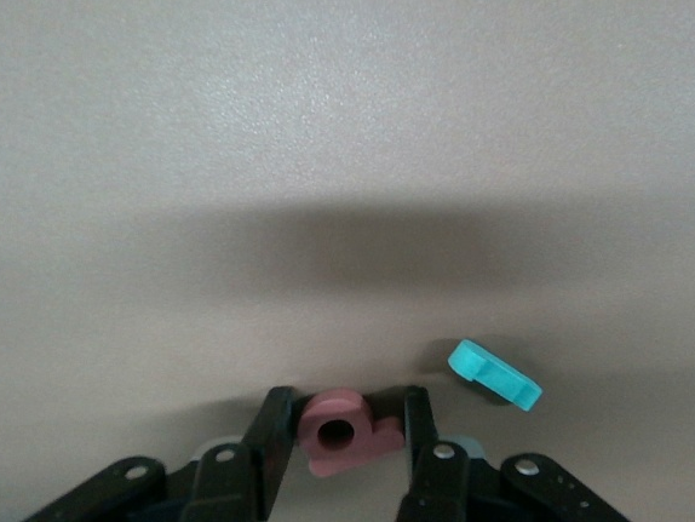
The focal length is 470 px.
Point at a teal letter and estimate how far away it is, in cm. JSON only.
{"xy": [495, 374], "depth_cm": 14.8}
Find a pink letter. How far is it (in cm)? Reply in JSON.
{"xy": [340, 434], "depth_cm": 15.6}
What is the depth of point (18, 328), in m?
0.15
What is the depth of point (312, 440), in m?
0.15
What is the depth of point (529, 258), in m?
0.15
